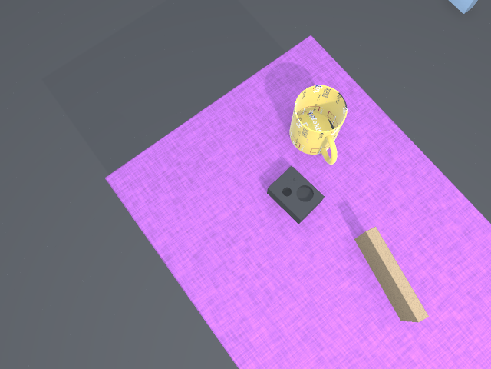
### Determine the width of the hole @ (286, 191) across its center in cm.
around 1.6 cm

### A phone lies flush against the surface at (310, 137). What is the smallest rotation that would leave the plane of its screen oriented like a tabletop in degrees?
around 90°

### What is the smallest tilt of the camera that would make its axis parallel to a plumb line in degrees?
around 16°

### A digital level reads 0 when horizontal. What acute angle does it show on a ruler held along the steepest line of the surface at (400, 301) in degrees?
around 90°

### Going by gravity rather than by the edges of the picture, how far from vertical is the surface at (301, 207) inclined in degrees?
around 90°

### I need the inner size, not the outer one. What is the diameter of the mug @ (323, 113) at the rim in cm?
around 8.4 cm

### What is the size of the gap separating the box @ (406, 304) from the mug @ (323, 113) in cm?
around 12.8 cm

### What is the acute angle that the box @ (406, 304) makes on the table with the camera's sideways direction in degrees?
around 64°

